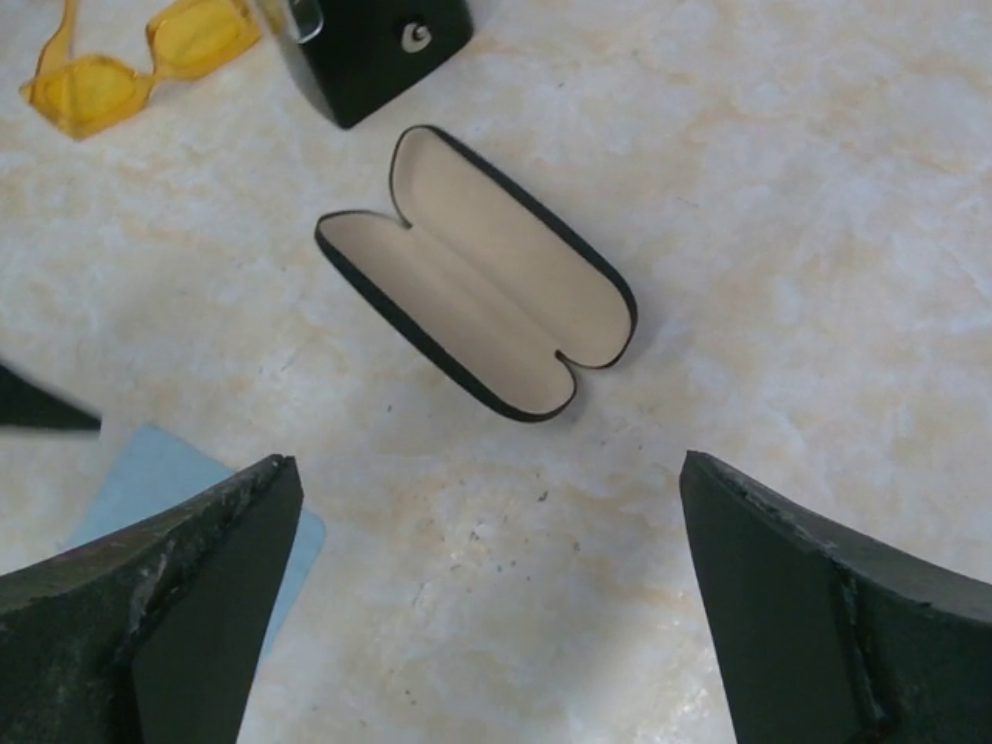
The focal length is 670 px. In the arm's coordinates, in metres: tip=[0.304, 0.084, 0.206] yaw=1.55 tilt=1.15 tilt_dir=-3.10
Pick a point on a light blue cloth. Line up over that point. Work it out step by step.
Light blue cloth: at (161, 471)
Going straight down, the gripper lands at: (548, 525)
Offset right in the image: about -0.216 m
Offset up in the image: about 0.030 m
Image right, in the arm's axes = (cos(yaw), sin(yaw)) = (cos(1.55), sin(1.55)) = (0.021, 1.000)
Image up, in the arm's axes = (-sin(yaw), cos(yaw)) = (-1.000, 0.021)
Move = offset right * image right + offset up * image up = -0.216 * (0.021, 1.000) + 0.030 * (-1.000, 0.021) = (-0.035, -0.215) m
Target = tip + move = (0.304, 0.084) + (-0.035, -0.215) = (0.269, -0.131) m
Distance to move = sqrt((-0.035)^2 + (-0.215)^2) = 0.218 m
Lined up to begin with (within 0.02 m)? 0.218 >= 0.02, so no
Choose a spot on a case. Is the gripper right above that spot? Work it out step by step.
Case: at (476, 272)
Going straight down, the gripper lands at: (548, 525)
Offset right in the image: about -0.037 m
Offset up in the image: about 0.134 m
Image right, in the arm's axes = (cos(yaw), sin(yaw)) = (cos(1.55), sin(1.55)) = (0.021, 1.000)
Image up, in the arm's axes = (-sin(yaw), cos(yaw)) = (-1.000, 0.021)
Move = offset right * image right + offset up * image up = -0.037 * (0.021, 1.000) + 0.134 * (-1.000, 0.021) = (-0.135, -0.034) m
Target = tip + move = (0.304, 0.084) + (-0.135, -0.034) = (0.169, 0.050) m
Distance to move = sqrt((-0.135)^2 + (-0.034)^2) = 0.139 m
Lined up (within 0.02 m)? 0.139 >= 0.02, so no
